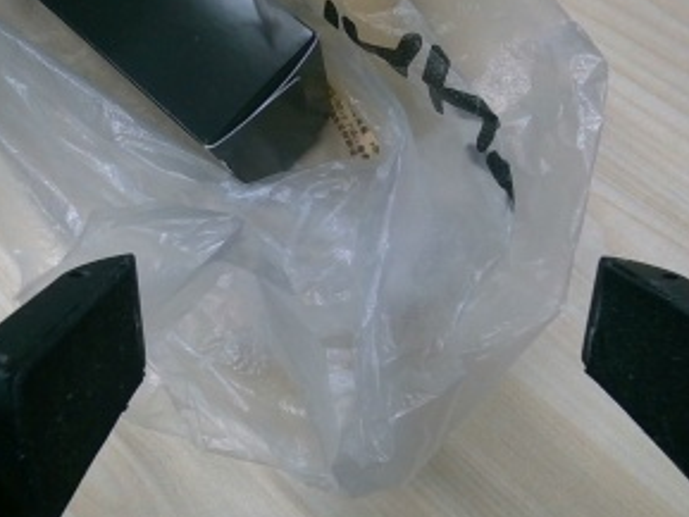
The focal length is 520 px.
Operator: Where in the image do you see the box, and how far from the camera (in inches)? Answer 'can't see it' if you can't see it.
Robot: [208, 44], 6.4 inches
